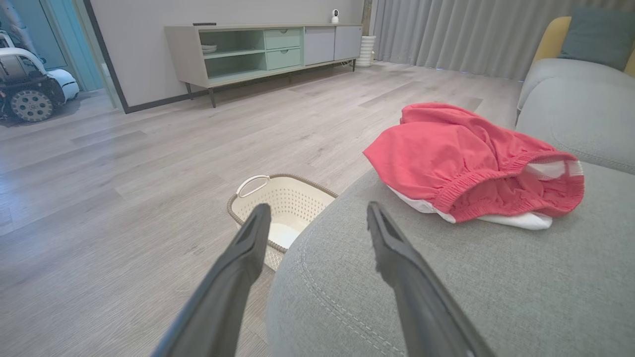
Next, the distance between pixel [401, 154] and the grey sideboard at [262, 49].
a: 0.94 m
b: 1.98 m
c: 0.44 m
b

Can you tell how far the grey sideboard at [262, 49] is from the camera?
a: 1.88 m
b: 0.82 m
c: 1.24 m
a

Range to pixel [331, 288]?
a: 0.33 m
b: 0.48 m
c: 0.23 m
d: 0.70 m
c

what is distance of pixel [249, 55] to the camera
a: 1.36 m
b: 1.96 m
b

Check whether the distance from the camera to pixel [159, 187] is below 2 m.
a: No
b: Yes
b

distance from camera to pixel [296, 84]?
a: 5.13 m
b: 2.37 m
b

